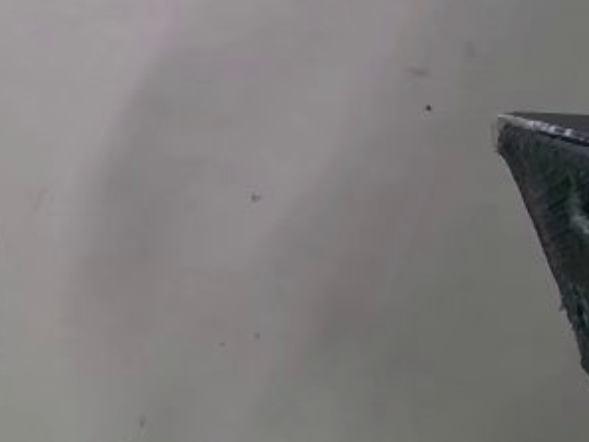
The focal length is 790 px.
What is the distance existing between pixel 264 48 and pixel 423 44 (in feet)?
0.088

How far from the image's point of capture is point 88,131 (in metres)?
0.143

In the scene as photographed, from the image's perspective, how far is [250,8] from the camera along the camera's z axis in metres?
0.139

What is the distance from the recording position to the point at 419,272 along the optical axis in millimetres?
122

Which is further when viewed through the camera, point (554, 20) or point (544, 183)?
point (554, 20)

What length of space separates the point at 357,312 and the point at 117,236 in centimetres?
4.4

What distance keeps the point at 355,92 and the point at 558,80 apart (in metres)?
0.030

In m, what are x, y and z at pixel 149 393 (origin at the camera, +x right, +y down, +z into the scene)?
(-0.024, 0.029, 0.130)

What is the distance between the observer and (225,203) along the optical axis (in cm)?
13.4

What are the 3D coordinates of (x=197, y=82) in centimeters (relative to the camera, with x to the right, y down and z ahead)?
(-1.8, -2.5, 13.9)

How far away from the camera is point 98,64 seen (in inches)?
5.70

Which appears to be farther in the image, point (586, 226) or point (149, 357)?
point (149, 357)

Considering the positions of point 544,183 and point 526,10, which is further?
point 526,10

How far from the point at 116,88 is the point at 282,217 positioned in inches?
1.63

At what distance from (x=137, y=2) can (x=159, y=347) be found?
0.065 meters

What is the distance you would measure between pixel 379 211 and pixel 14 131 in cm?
7.2

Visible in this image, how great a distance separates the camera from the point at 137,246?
136 mm

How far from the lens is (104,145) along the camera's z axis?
0.141 m

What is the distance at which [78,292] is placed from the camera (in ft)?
0.449

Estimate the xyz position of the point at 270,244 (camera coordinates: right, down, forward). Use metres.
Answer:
(-0.004, 0.004, 0.130)

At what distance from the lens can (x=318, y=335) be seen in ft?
0.410
